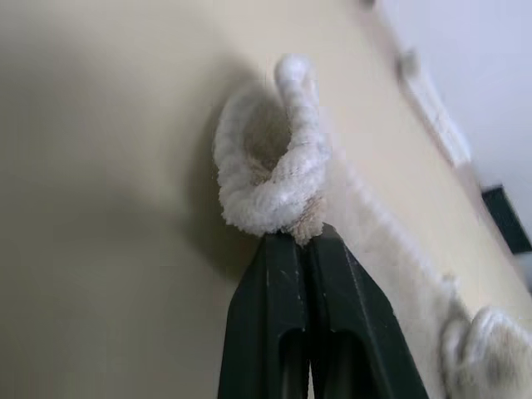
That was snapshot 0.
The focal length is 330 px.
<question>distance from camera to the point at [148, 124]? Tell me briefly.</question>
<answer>About 10.2cm from the camera.</answer>
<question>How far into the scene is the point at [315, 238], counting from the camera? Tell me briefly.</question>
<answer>It's about 7.4cm away.</answer>
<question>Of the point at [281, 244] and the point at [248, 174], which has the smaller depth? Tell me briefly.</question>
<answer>The point at [281, 244] is the nearer one.</answer>
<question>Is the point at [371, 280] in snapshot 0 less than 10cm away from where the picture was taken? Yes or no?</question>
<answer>Yes</answer>
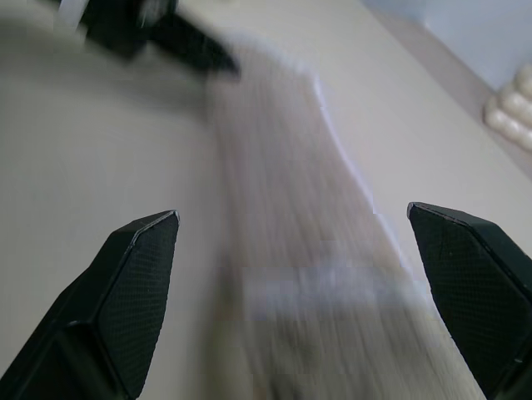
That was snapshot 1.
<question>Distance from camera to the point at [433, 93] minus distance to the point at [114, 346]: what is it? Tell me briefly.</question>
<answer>42.3cm farther.</answer>
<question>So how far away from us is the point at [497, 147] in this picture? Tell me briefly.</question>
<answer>The depth is 43.9cm.</answer>
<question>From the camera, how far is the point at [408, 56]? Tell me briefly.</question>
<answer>56.5cm.</answer>
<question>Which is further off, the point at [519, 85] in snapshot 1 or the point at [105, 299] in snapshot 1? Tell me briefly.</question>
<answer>It's the point at [519, 85] in snapshot 1.</answer>
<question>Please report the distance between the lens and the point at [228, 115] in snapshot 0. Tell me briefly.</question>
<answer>I'd estimate 11.4cm.</answer>
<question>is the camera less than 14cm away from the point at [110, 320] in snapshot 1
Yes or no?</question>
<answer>Yes</answer>
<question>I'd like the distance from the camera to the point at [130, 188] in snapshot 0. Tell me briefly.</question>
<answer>Close to 9.1cm.</answer>
